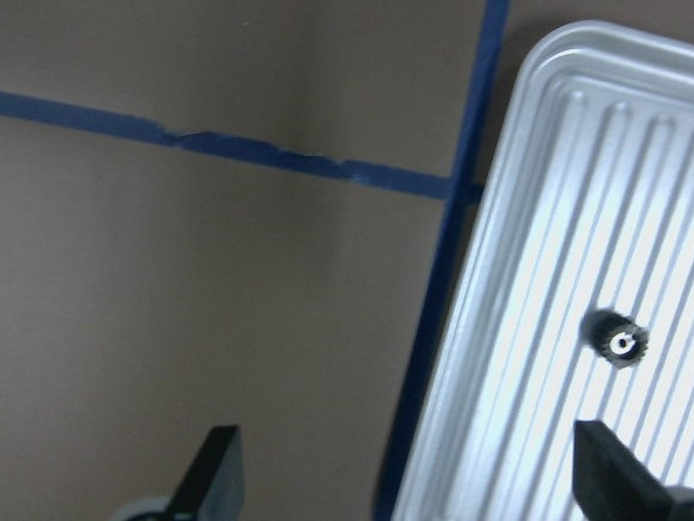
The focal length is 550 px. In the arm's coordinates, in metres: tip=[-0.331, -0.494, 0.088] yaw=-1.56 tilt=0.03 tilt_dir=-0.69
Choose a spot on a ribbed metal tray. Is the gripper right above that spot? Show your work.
Ribbed metal tray: at (610, 203)
Going straight down, the gripper lands at: (386, 346)
Offset right in the picture: about 0.101 m
Offset up in the picture: about 0.064 m
Picture right, in the arm's axes = (cos(yaw), sin(yaw)) = (cos(-1.56), sin(-1.56)) = (0.011, -1.000)
Picture up, in the arm's axes = (-sin(yaw), cos(yaw)) = (1.000, 0.011)
Move = offset right * picture right + offset up * picture up = 0.101 * (0.011, -1.000) + 0.064 * (1.000, 0.011) = (0.065, -0.100) m
New position = tip + move = (-0.331, -0.494) + (0.065, -0.100) = (-0.266, -0.594) m
Length of the move = sqrt(0.065^2 + (-0.100)^2) = 0.119 m
Lined up (within 0.02 m)? 0.119 >= 0.02, so no
